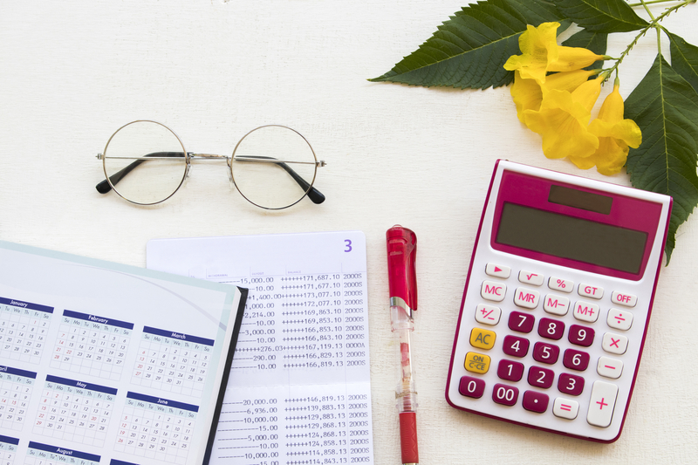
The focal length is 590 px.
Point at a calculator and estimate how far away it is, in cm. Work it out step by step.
Pixel: (558, 302)
Endpoints: (530, 425), (585, 179)
Size in pixels = √((585 - 530)² + (425 - 179)²) = 252 px
Actual size ≈ 13.6 cm
Depth = focal length · actual size / size in pixels = 590 · 13.6 / 252 = 31.8 cm
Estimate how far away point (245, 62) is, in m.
0.353
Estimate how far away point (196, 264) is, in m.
0.336
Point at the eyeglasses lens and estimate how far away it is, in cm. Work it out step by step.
Pixel: (145, 162)
Endpoints: (117, 131), (173, 193)
Size in pixels = √((173 - 117)² + (193 - 131)²) = 84 px
Actual size ≈ 4.9 cm
Depth = focal length · actual size / size in pixels = 590 · 4.9 / 84 = 34.4 cm
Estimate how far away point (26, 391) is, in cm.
32.0
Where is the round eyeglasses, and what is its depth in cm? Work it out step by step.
Pixel: (249, 165)
Endpoints: (98, 158), (323, 165)
Size in pixels = √((323 - 98)² + (165 - 158)²) = 225 px
Actual size ≈ 13.3 cm
Depth = focal length · actual size / size in pixels = 590 · 13.3 / 225 = 34.9 cm
